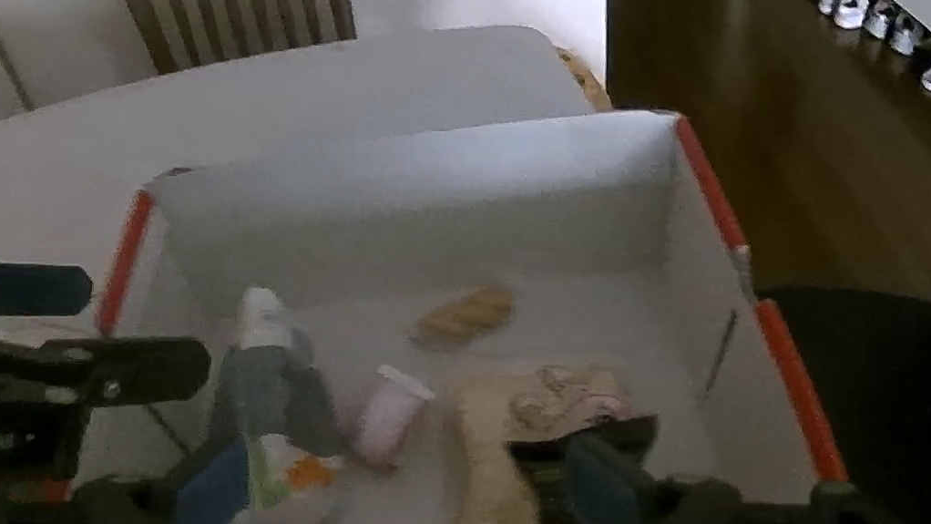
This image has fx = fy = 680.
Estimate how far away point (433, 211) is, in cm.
35.3
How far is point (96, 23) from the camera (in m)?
1.236
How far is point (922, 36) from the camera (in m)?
1.689
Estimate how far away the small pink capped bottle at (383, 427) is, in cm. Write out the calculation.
Physical span ≈ 4.8 cm
Edges: (365, 464), (410, 375)
Apparent span = √((410 - 365)² + (464 - 375)²) = 100 px
Distance = focal length · physical span / apparent span = 680 · 4.8 / 100 = 32.6 cm
